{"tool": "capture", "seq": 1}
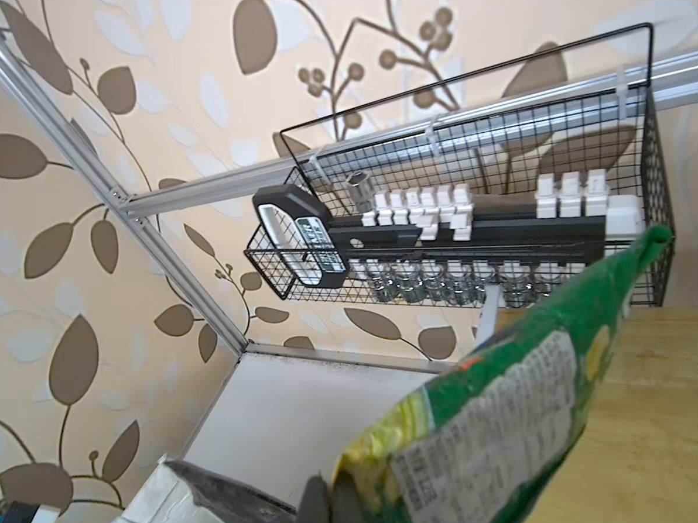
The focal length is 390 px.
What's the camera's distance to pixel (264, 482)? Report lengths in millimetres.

692 mm

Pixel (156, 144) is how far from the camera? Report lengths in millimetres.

649 mm

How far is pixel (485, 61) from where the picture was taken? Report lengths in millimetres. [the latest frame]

390 mm

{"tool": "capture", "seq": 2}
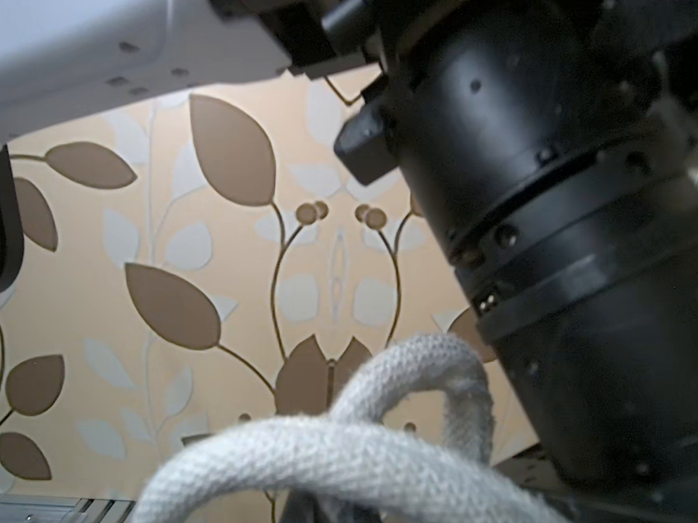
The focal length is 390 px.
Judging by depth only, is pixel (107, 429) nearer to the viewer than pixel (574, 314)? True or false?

false

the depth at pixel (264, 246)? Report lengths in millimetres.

519 mm

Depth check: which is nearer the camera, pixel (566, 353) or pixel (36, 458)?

pixel (566, 353)

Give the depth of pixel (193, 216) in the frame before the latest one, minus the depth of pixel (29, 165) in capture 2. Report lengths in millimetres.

254 mm

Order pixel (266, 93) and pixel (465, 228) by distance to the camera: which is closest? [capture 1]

pixel (465, 228)

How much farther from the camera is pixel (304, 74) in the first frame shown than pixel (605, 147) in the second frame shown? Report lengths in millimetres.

382 mm

